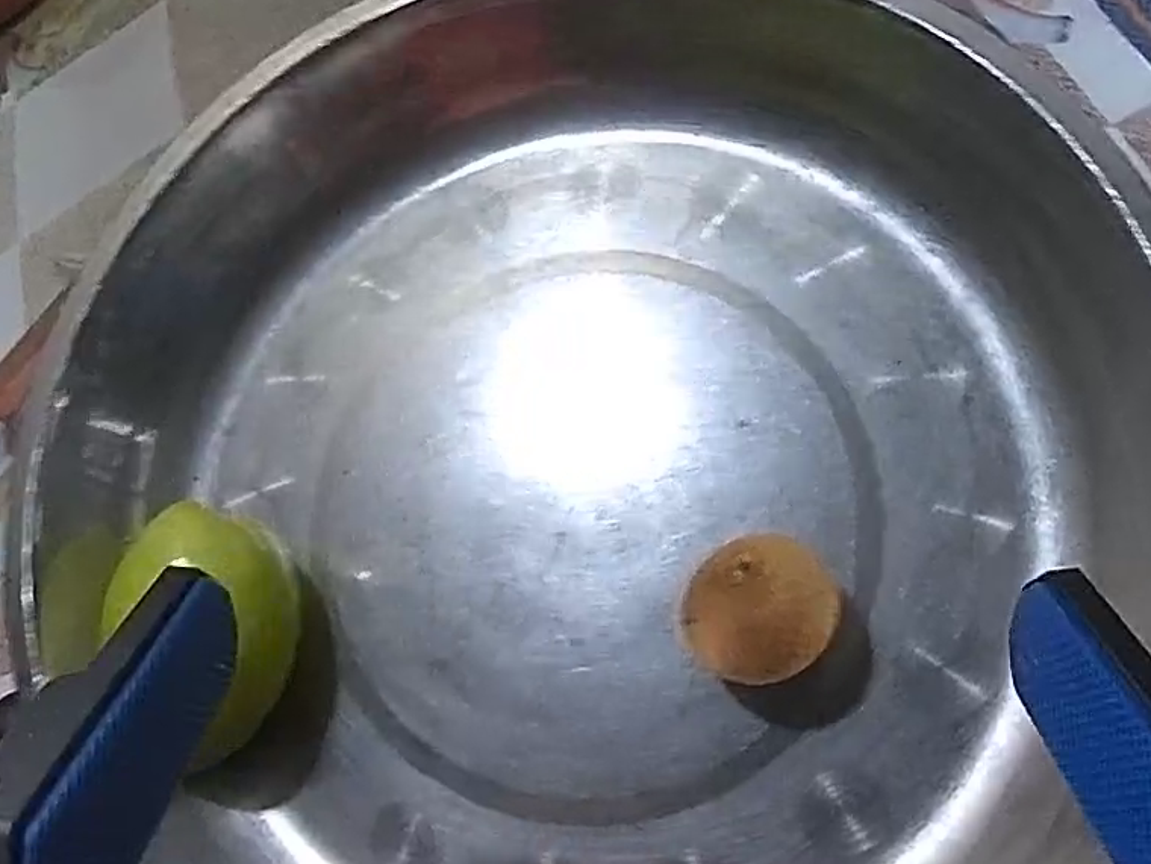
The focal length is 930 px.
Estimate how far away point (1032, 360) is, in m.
0.16
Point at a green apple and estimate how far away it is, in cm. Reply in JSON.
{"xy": [229, 552], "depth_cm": 15.6}
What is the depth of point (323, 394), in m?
0.20
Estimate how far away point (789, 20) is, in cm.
17.7
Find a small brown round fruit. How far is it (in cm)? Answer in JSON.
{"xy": [759, 607], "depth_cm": 13.9}
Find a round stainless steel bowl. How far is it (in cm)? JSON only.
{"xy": [583, 264], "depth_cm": 19.5}
